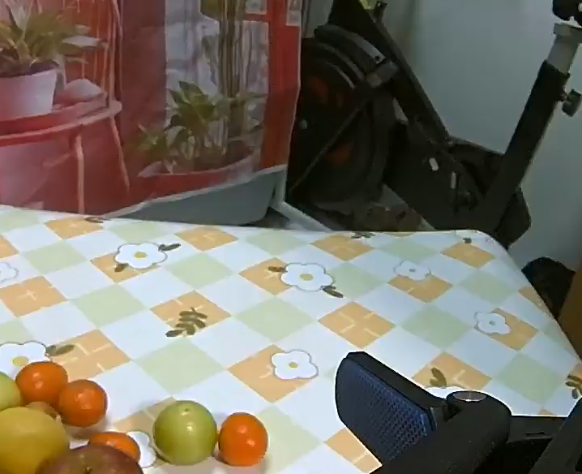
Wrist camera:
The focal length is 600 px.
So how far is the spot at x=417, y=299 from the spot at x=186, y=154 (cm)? 88.6 cm.
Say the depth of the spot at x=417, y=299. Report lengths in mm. 626 mm.
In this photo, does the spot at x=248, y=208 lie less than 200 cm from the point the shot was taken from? Yep.
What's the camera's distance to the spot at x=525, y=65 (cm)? 144.8 cm.
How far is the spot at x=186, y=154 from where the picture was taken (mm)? 1386 mm.
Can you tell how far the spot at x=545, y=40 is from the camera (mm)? 1385 mm.
